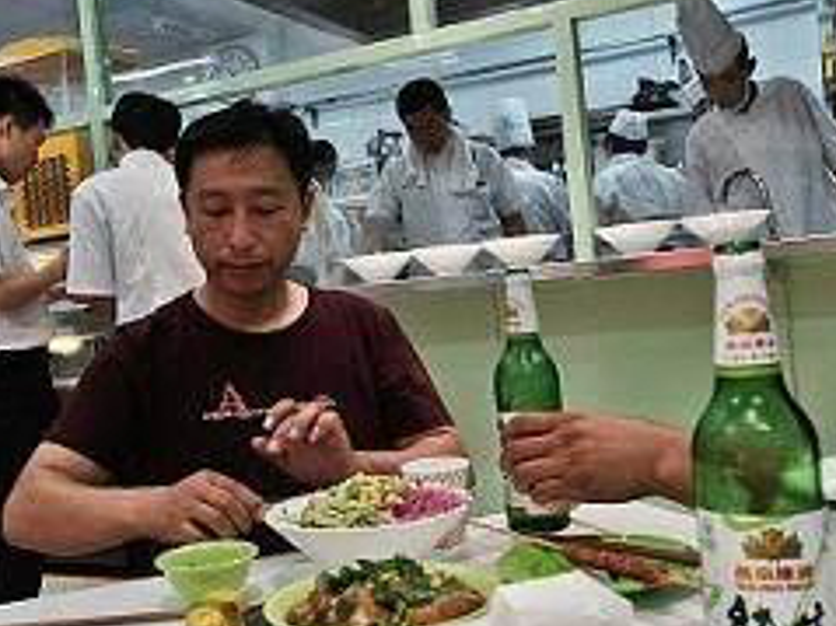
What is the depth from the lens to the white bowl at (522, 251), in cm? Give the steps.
Opposite edges: (483, 249), (561, 241)
Real span parallel to the image plane ~ 21.3 cm
Span in pixels = sqrt((561 - 483)**2 + (249 - 241)**2) = 78 px
Focal length ~ 1140 px
Depth = focal length * real span / span in pixels = 1140 * 21.3 / 78 = 311.3 cm
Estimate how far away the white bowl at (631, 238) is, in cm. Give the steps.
Opposite edges: (596, 235), (675, 226)
Real span parallel to the image plane ~ 20.2 cm
Span in pixels = sqrt((675 - 596)**2 + (235 - 226)**2) = 80 px
Depth = focal length * real span / span in pixels = 1140 * 20.2 / 80 = 287.9 cm
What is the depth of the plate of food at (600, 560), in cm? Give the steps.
Opposite edges: (505, 549), (700, 583)
Real span parallel to the image plane ~ 19.0 cm
Span in pixels = sqrt((700 - 505)**2 + (583 - 549)**2) = 198 px
Depth = focal length * real span / span in pixels = 1140 * 19.0 / 198 = 109.4 cm
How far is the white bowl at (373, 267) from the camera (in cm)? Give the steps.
Opposite edges: (344, 268), (411, 261)
Real span parallel to the image plane ~ 19.6 cm
Span in pixels = sqrt((411 - 344)**2 + (268 - 261)**2) = 67 px
Depth = focal length * real span / span in pixels = 1140 * 19.6 / 67 = 333.5 cm
